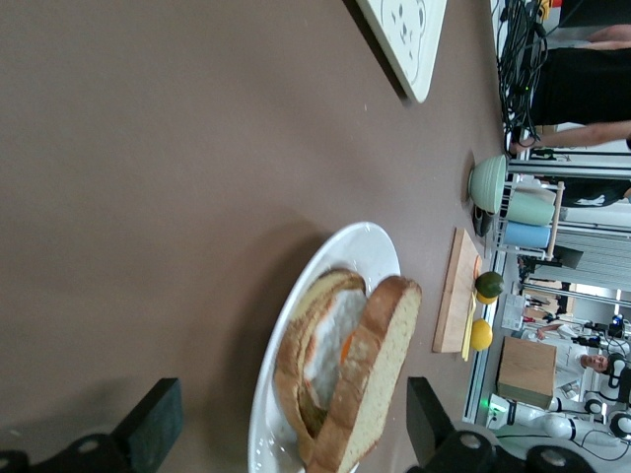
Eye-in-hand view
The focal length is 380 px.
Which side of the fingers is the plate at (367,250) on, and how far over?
Best guess: 50 millimeters right.
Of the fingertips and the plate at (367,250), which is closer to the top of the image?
The plate at (367,250) is nearer the top of the image than the fingertips.
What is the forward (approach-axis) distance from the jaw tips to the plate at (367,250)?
Estimated 154 millimeters.
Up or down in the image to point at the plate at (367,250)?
Needs to go up.
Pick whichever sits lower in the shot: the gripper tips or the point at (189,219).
The gripper tips are lower in the shot.
